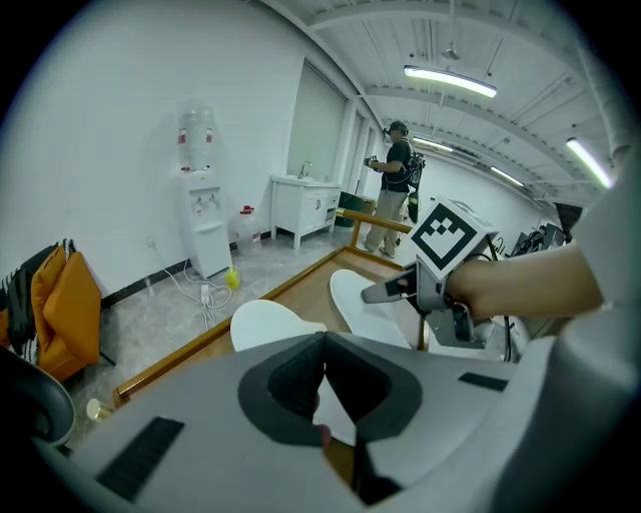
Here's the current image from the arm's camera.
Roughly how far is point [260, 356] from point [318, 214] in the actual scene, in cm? Roughly 197.6 centimetres.
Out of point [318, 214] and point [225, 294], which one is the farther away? That would be point [318, 214].
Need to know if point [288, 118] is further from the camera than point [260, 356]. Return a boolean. True
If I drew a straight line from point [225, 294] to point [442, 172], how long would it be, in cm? Somewhere around 605.9 centimetres.
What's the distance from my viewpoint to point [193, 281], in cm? Around 107.4 centimetres.
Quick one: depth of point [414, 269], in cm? Close to 16.6 centimetres.
